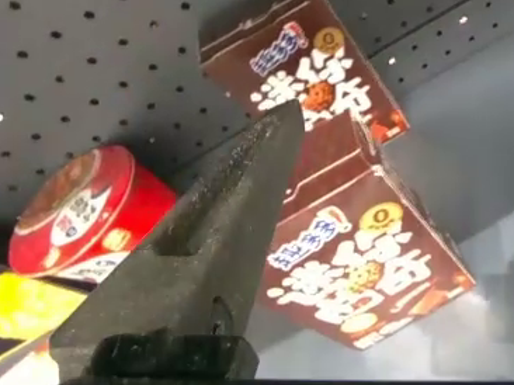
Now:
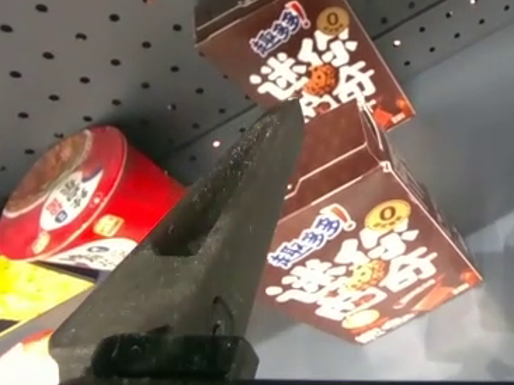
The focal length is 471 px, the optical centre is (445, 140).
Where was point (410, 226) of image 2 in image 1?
[403, 229]
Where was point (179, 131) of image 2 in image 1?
[183, 149]
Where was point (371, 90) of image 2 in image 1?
[366, 105]
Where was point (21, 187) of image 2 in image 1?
[32, 205]
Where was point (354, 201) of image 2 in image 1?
[349, 204]
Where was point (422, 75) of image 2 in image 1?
[415, 90]
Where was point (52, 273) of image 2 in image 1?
[61, 290]
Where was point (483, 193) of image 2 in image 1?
[476, 201]
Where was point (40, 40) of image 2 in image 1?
[52, 65]
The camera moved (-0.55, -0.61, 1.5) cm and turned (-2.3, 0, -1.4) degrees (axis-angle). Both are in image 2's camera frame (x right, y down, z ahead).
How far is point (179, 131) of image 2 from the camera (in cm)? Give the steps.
Match in image 1: (183, 149)
Lens distortion: small
With the camera's turn undone = (183, 149) rotated by (2.3, 0, 1.4) degrees = (183, 124)
Shift in y = 124 - 131 = -7 px, too small to triangulate
Depth by eye ≈ 36.7 cm
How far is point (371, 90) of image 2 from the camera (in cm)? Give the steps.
Match in image 1: (366, 105)
Lens distortion: small
With the camera's turn undone = (366, 105) rotated by (2.3, 0, 1.4) degrees = (367, 84)
Shift in y = 84 - 90 = -6 px, too small to triangulate
Depth by eye ≈ 35.5 cm
